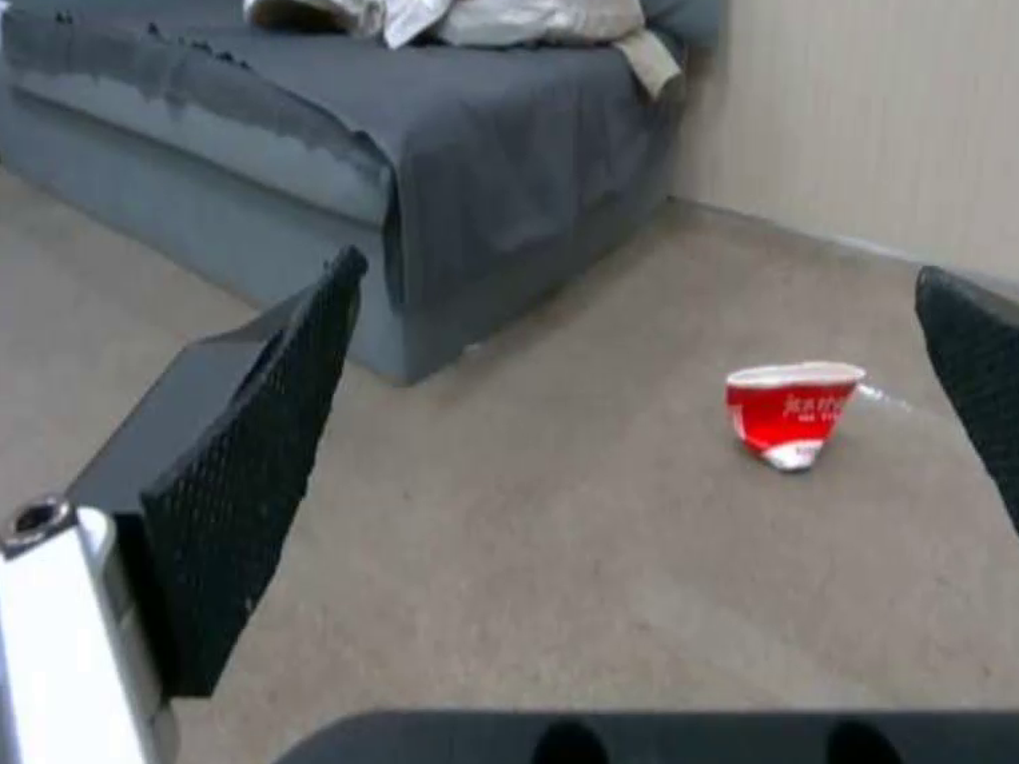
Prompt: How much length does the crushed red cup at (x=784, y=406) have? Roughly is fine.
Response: roughly 13 cm

